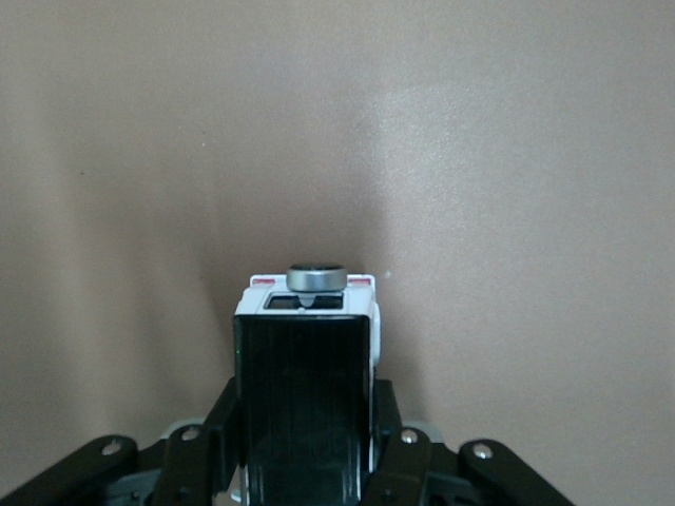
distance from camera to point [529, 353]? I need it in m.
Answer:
about 0.178 metres
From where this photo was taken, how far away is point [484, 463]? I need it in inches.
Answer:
about 4.0 inches
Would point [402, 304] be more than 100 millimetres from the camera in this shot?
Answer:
yes
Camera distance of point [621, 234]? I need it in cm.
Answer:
about 17.2 centimetres
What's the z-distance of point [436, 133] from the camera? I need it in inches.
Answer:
about 6.6 inches
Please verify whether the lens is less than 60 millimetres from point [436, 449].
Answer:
no
